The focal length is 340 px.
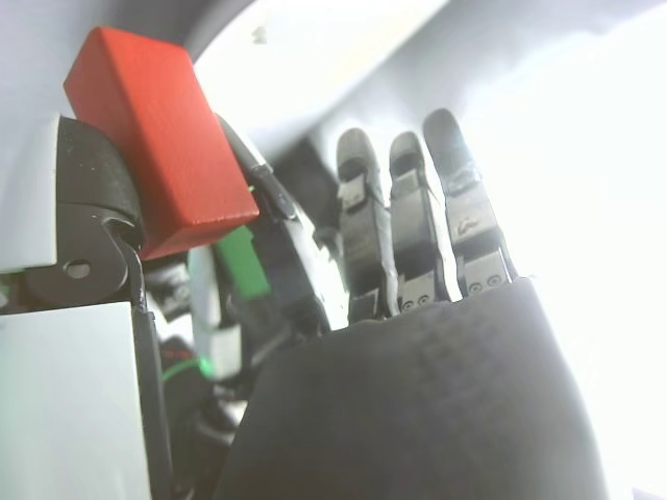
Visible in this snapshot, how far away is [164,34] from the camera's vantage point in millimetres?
158
